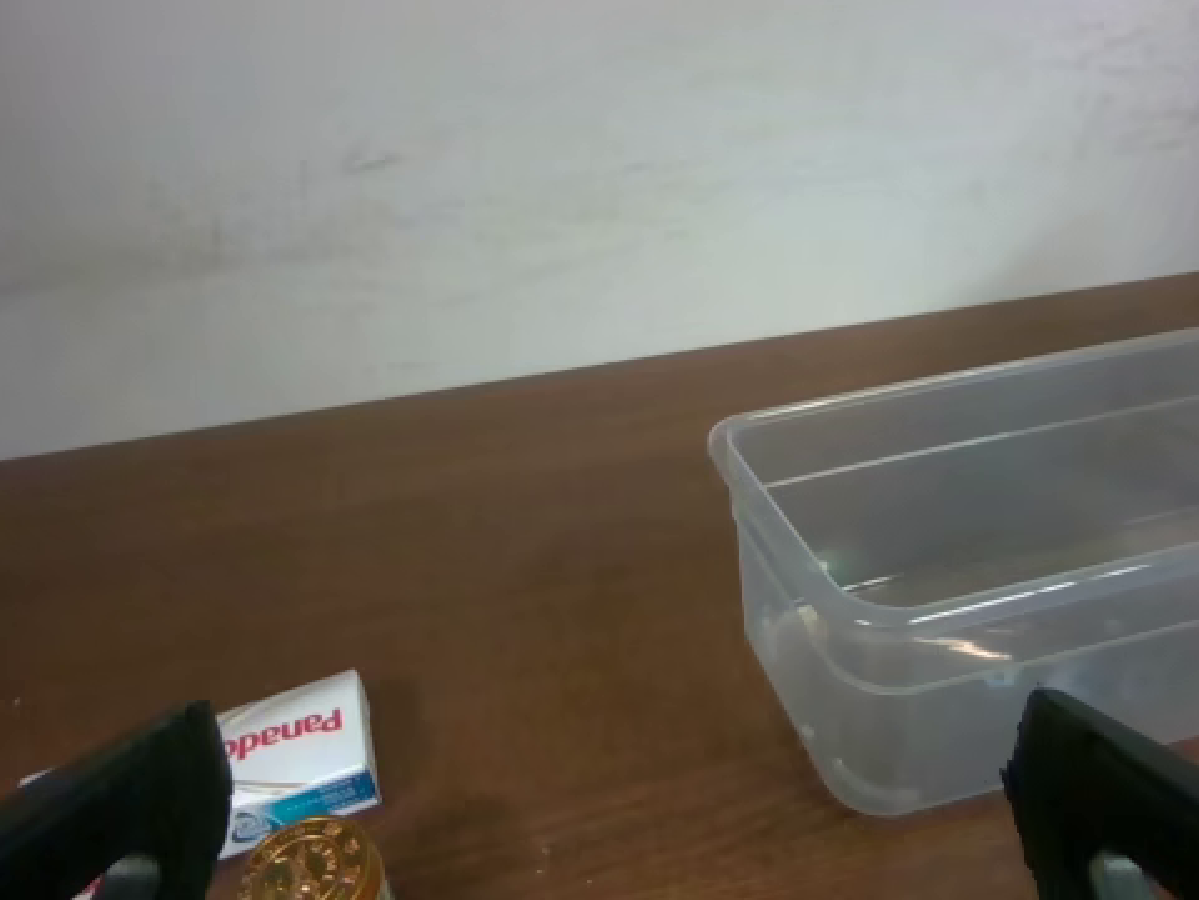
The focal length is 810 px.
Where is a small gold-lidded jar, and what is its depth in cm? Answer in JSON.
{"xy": [315, 861], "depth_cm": 22.1}
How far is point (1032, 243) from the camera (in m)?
0.665
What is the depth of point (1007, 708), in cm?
24.5
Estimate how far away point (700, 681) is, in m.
0.337
